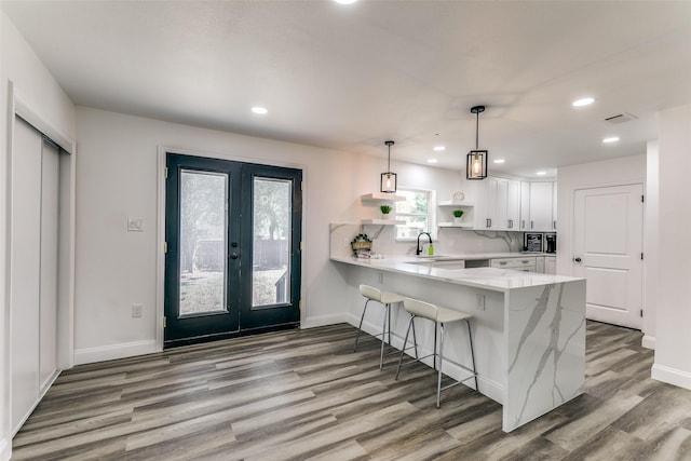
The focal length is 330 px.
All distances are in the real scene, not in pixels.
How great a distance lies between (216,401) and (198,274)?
1.55m

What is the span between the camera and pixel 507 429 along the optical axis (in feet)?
7.06

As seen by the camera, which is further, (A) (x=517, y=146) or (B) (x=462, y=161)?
(B) (x=462, y=161)

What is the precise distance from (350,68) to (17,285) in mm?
2620

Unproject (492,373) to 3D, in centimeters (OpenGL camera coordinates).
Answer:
(117, -113, -259)

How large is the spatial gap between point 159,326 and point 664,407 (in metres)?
4.49

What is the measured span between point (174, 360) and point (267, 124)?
2593 mm

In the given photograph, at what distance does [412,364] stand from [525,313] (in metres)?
1.34

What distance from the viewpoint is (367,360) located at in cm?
329

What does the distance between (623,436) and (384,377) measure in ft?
5.42

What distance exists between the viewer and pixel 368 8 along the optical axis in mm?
1672

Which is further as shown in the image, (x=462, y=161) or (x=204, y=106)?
(x=462, y=161)

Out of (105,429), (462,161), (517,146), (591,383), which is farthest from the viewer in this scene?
(462,161)

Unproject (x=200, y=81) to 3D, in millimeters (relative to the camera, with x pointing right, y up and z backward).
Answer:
(-1125, 1154, -2533)

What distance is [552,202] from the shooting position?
20.8 feet

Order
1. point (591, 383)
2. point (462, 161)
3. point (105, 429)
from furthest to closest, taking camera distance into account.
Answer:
point (462, 161) > point (591, 383) > point (105, 429)

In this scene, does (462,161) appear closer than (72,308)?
No

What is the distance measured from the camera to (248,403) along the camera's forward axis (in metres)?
2.47

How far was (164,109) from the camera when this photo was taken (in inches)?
123

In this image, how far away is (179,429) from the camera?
215 cm

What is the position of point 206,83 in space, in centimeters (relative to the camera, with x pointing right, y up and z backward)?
(-109, 115, -257)

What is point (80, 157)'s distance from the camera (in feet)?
10.2

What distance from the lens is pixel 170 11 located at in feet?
5.71
